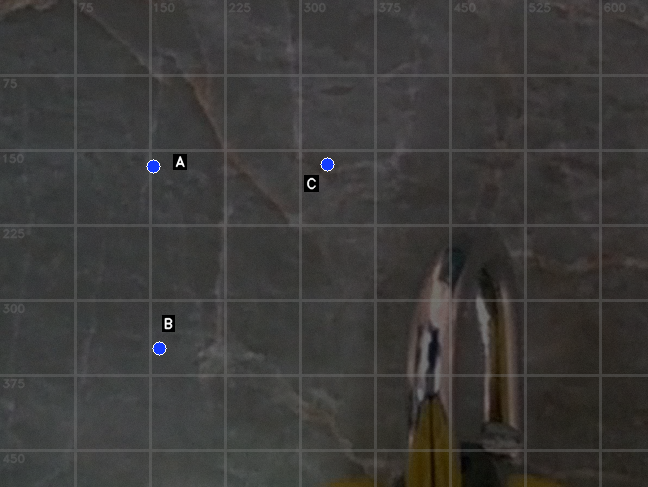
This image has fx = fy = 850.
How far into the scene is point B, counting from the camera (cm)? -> Relative to the camera, point B sits at a depth of 11.4 centimeters.
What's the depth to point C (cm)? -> The z-distance from the camera to point C is 10.7 centimeters.
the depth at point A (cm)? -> The distance between the lens and point A is 11.2 centimeters.
